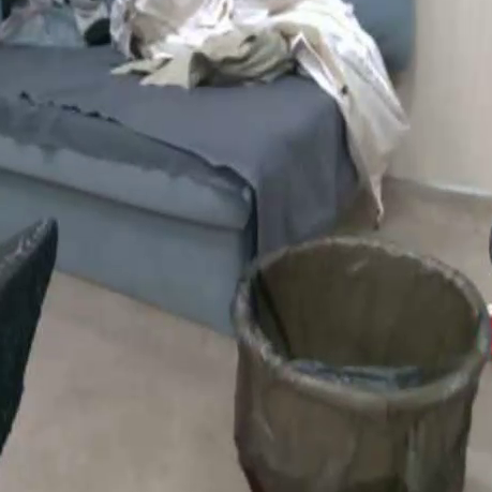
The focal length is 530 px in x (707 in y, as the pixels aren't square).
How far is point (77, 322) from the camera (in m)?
1.021
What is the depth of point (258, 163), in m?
0.832
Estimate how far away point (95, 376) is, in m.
0.889
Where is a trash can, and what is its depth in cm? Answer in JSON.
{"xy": [356, 392], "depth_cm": 43.0}
